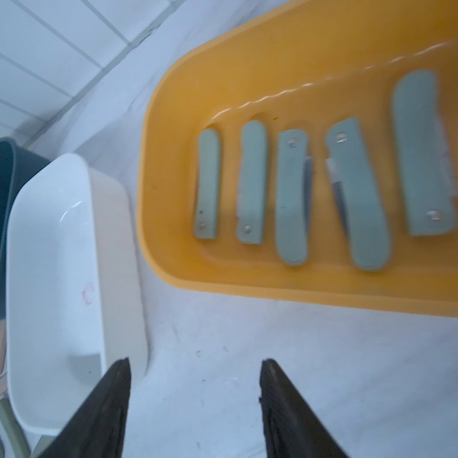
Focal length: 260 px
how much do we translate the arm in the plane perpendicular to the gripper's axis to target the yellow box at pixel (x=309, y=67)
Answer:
right by 3.2 inches; up by 3.9 inches
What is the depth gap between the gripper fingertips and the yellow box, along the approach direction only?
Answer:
6.1 inches
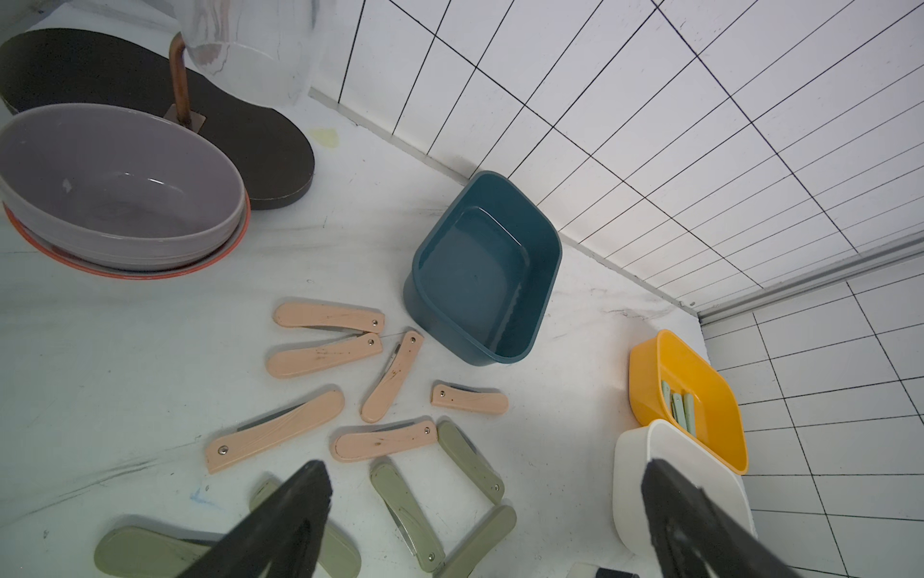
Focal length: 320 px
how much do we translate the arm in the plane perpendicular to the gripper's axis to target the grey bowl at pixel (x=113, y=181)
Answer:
left by 10.4 inches; up by 1.9 inches
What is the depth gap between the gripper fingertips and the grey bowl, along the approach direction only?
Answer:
7.1 inches
